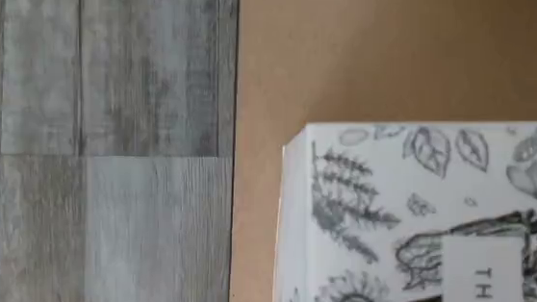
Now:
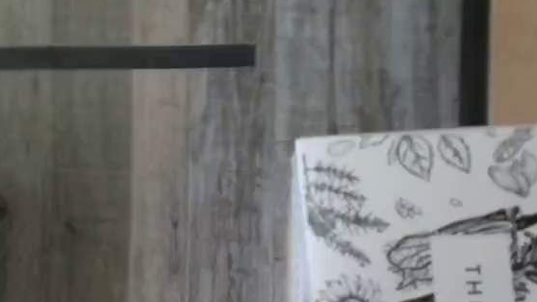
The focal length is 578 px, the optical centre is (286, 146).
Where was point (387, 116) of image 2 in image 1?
[151, 121]
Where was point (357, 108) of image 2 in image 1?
[113, 109]
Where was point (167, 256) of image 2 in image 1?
out of view
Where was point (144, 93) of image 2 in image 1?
out of view
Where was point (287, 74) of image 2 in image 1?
[19, 65]
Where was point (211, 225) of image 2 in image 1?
out of view
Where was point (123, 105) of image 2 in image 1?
out of view
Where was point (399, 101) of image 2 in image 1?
[169, 101]
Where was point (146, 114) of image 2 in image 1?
out of view
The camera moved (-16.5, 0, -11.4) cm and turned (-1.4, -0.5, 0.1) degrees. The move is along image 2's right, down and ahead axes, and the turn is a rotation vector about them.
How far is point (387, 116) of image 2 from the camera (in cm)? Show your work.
In image 1: (151, 121)
Lens distortion: small
Corrected for the turn = (151, 121) rotated by (1.4, 0.5, -0.1) degrees = (156, 107)
Shift in x = 156 - 387 = -231 px
Pixels from centre = 156 - 286 = -130 px
Depth = (focal length * move right - pixels from centre * move ahead) / shift = (578 * (-16.5) - (-130) * (-11.4)) / (-231) = (-9537 - 1482) / (-231) = -11019 / (-231) = 47.7 cm
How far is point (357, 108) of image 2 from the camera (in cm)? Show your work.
In image 1: (113, 109)
Lens distortion: small
Corrected for the turn = (113, 109) rotated by (1.4, 0.5, -0.1) degrees = (118, 95)
Shift in x = 118 - 357 = -239 px
Pixels from centre = 118 - 286 = -168 px
Depth = (focal length * move right - pixels from centre * move ahead) / shift = (578 * (-16.5) - (-168) * (-11.4)) / (-239) = (-9537 - 1915.2) / (-239) = -11452.2 / (-239) = 47.9 cm
